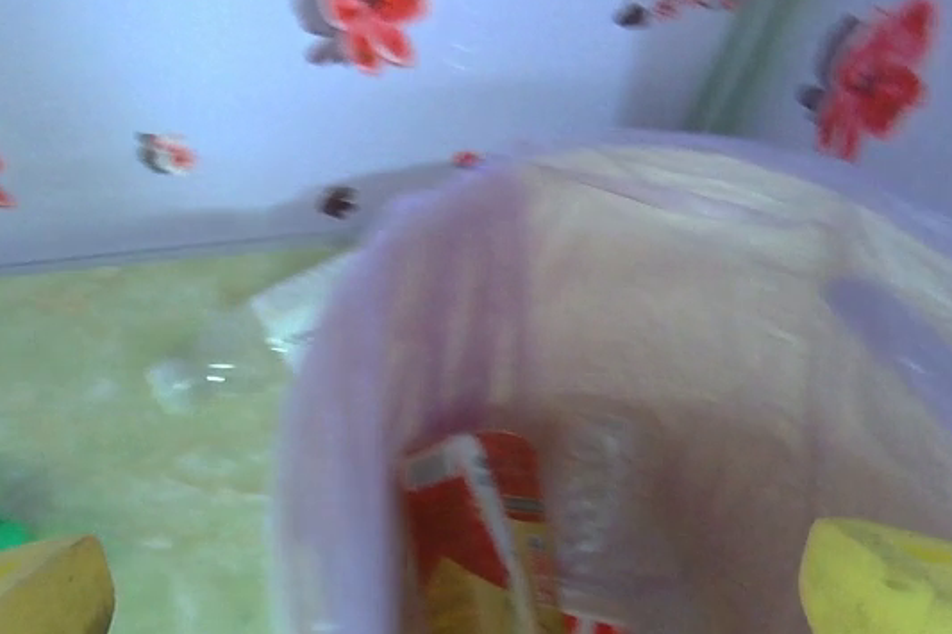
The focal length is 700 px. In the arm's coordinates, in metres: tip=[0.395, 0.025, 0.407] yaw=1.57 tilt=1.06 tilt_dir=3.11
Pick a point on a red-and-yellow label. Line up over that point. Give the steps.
Red-and-yellow label: pixel (472, 575)
Where the gripper would land: below the picture
Offset right in the picture ≈ 0.021 m
Offset up in the picture ≈ 0.060 m
Picture right, in the arm's axes = (cos(yaw), sin(yaw)) = (cos(1.57), sin(1.57)) = (0.001, 1.000)
Picture up, in the arm's axes = (-sin(yaw), cos(yaw)) = (-1.000, 0.001)
Move = offset right · picture right + offset up · picture up = 0.021 · (0.001, 1.000) + 0.060 · (-1.000, 0.001) = (-0.060, 0.021) m
New position = tip + move = (0.395, 0.025) + (-0.060, 0.021) = (0.335, 0.046) m
Length of the move = √((-0.060)² + 0.021²) = 0.064 m
Lined up to begin with (within 0.02 m)? 0.064 ≥ 0.02, so no
